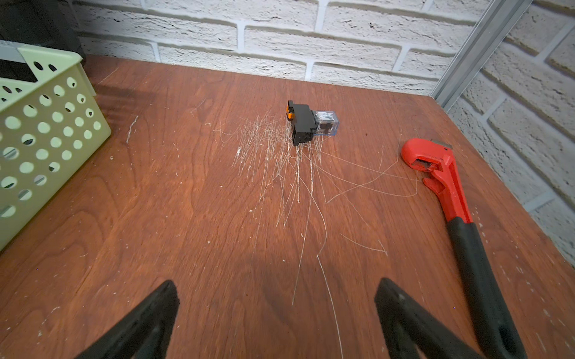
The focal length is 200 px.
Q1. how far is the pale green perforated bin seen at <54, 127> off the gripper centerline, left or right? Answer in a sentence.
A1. Lining my fingers up with the pale green perforated bin seen at <54, 127> takes a sideways move of 21.7 centimetres to the left.

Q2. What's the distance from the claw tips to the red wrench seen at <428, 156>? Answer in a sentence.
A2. The distance from the fingertips to the red wrench seen at <428, 156> is 25.7 centimetres.

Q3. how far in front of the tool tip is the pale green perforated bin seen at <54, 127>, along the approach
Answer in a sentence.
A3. The gripper's remaining advance to be level with the pale green perforated bin seen at <54, 127> is 12.7 centimetres.

